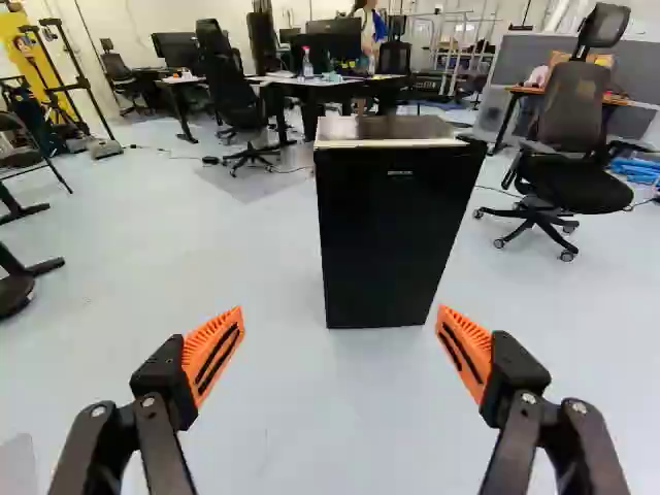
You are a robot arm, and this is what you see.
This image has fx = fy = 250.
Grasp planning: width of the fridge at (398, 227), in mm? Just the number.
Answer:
446
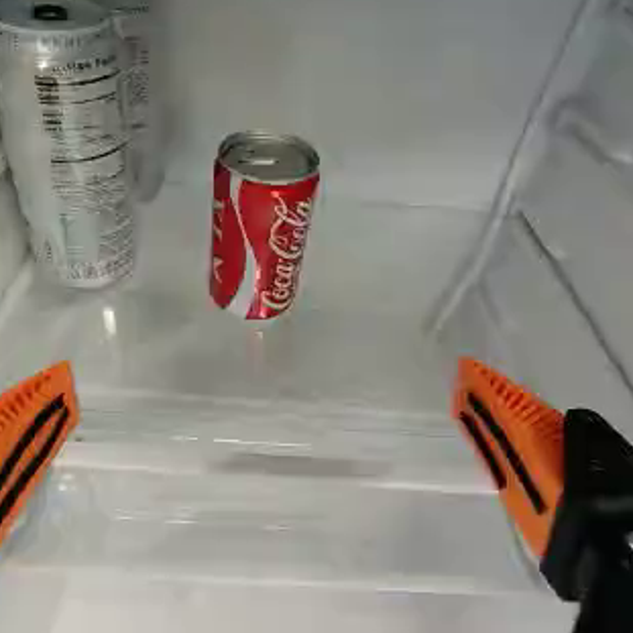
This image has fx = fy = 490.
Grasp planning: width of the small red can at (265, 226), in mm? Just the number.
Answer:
52
